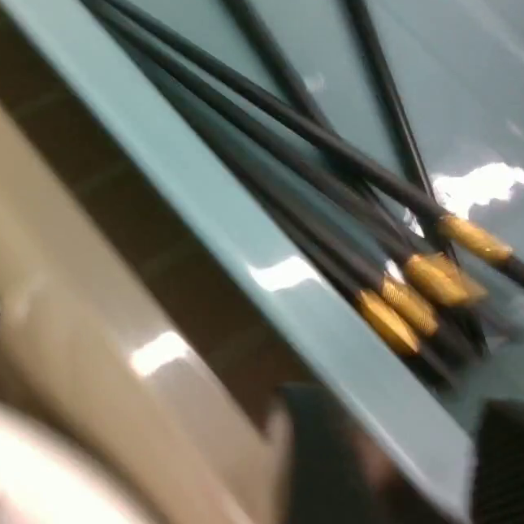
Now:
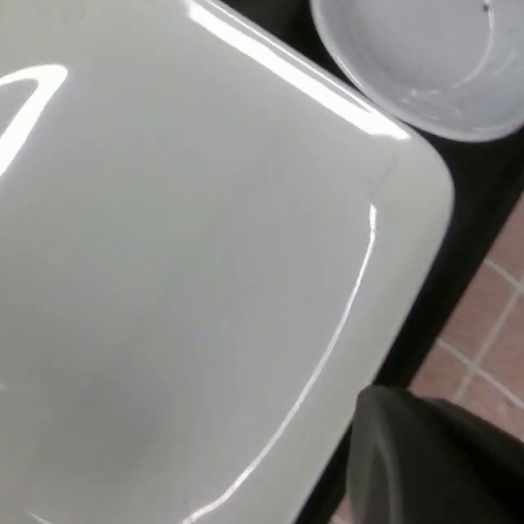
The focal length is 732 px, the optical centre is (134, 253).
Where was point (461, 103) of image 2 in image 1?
out of view
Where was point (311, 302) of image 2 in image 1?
out of view
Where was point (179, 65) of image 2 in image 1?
out of view
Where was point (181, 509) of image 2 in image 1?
out of view
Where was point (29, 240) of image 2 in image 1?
out of view
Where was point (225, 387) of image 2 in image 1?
out of view
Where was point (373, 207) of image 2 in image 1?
out of view
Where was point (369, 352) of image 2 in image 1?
out of view
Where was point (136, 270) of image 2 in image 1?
out of view
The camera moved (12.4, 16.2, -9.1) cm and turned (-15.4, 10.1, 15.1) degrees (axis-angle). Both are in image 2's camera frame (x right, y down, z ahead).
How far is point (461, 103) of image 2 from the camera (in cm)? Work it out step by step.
In image 1: out of view, so can't triangulate
Depth by eye ~ 34.7 cm
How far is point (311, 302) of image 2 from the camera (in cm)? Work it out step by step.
In image 1: out of view, so can't triangulate
Depth by eye ~ 32.3 cm
